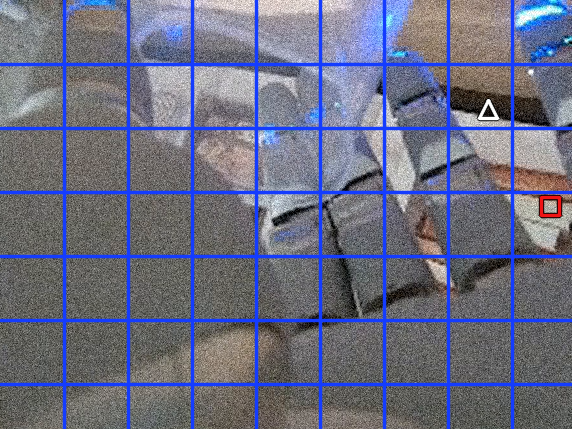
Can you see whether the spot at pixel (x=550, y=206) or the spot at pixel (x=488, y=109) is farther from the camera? The spot at pixel (x=488, y=109) is more distant.
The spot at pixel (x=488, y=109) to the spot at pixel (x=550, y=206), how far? Around 11.7 centimeters, point to point.
